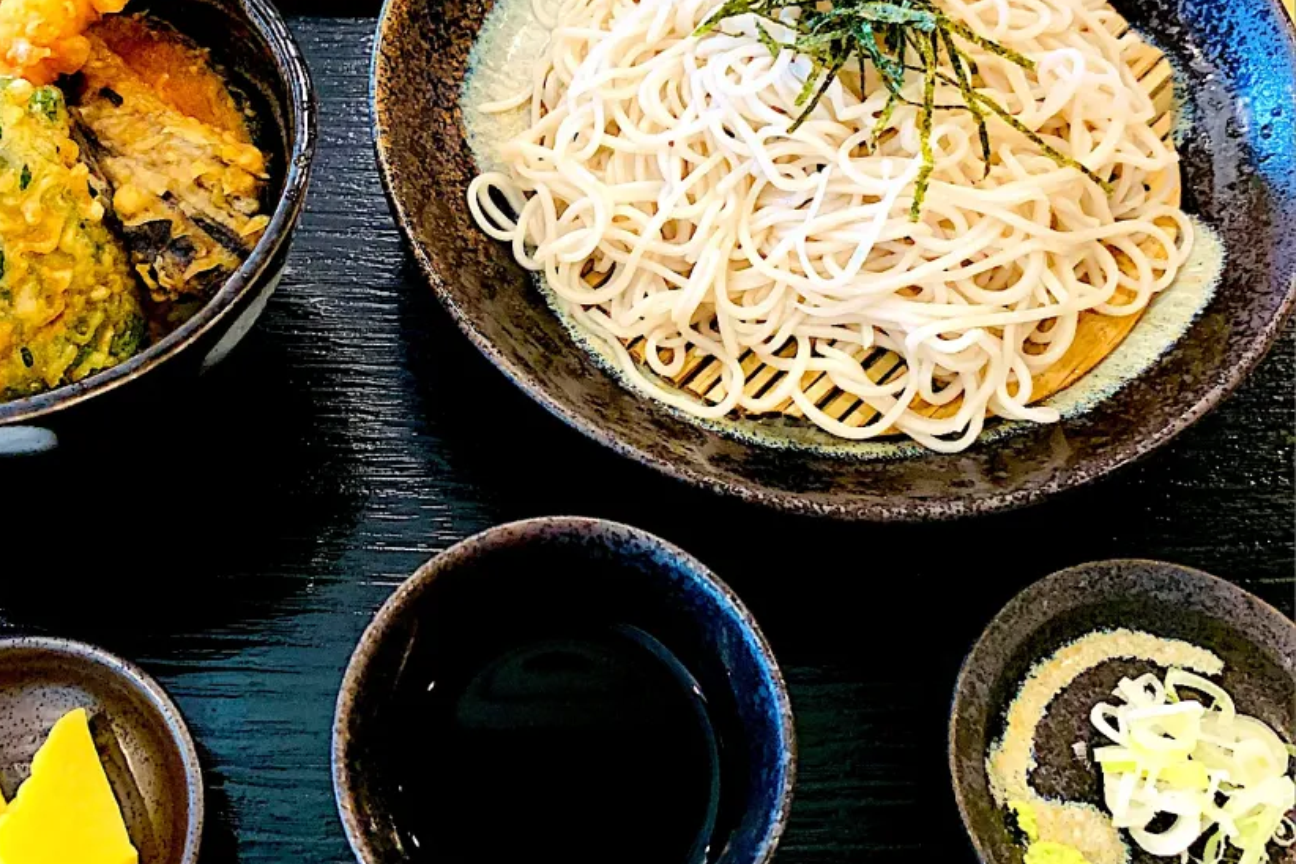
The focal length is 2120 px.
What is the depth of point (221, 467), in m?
0.51
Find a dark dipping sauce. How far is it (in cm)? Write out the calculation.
Pixel: (558, 782)
Opposite edges: (390, 776), (719, 785)
Span in pixels = √((719 − 390)² + (785 − 776)²) = 329 px
True span ≈ 6.8 cm
Distance from the camera = focal length × true span ÷ span in pixels = 2120 × 6.8 ÷ 329 = 43.8 cm
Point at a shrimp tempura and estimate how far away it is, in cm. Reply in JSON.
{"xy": [7, 43], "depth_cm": 49.7}
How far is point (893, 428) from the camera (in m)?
0.50
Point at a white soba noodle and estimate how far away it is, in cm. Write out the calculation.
Pixel: (836, 193)
Opposite edges: (480, 114), (1178, 207)
Span in pixels = √((1178 − 480)² + (207 − 114)²) = 704 px
True span ≈ 17.6 cm
Distance from the camera = focal length × true span ÷ span in pixels = 2120 × 17.6 ÷ 704 = 53.0 cm
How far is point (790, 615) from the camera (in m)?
0.49
